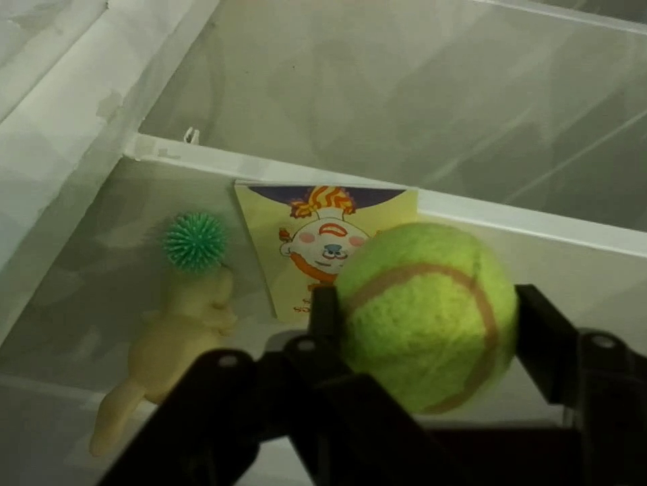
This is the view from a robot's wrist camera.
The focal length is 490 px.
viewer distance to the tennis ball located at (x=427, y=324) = 0.146 meters
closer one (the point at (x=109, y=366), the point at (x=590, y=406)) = The point at (x=590, y=406)
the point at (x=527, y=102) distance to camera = 0.508 meters
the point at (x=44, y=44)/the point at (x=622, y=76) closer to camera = The point at (x=44, y=44)
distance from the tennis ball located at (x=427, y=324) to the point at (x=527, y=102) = 0.439 meters
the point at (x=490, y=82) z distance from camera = 0.500 meters
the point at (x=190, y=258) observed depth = 0.297 meters
